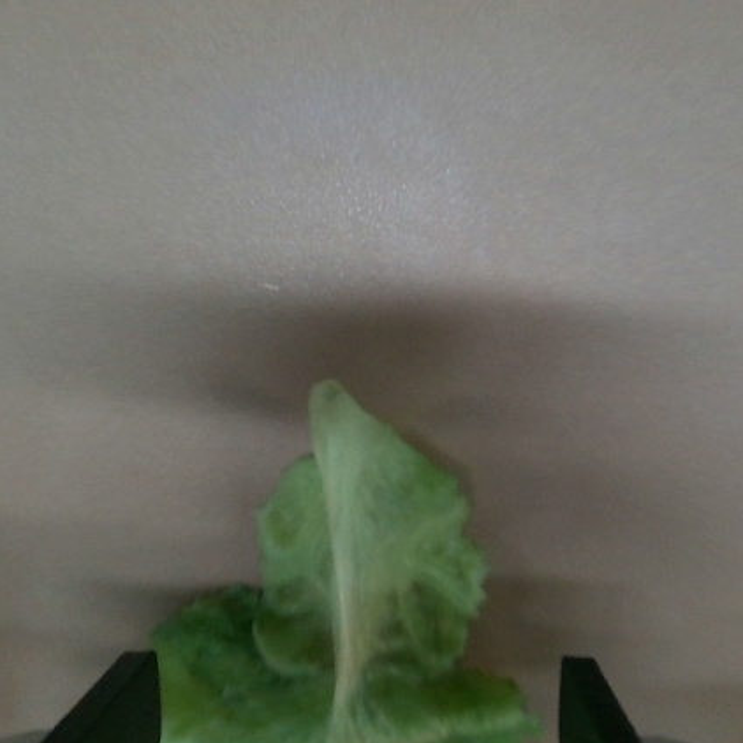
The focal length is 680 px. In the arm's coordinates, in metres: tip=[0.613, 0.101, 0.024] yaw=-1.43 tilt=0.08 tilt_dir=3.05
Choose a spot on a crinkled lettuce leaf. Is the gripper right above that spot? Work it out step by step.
Crinkled lettuce leaf: pixel (344, 668)
Going straight down, the gripper lands at: (368, 652)
Offset right in the image ≈ -0.007 m
Offset up in the image ≈ -0.005 m
Image right, in the arm's axes = (cos(yaw), sin(yaw)) = (cos(-1.43), sin(-1.43)) = (0.140, -0.990)
Image up, in the arm's axes = (-sin(yaw), cos(yaw)) = (0.990, 0.140)
Move = offset right · image right + offset up · image up = -0.007 · (0.140, -0.990) + (-0.005) · (0.990, 0.140) = (-0.006, 0.006) m
New position = tip + move = (0.613, 0.101) + (-0.006, 0.006) = (0.607, 0.107) m
Length of the move = √((-0.006)² + 0.006²) = 0.008 m
Lined up (within 0.02 m)? 0.008 < 0.02, so yes
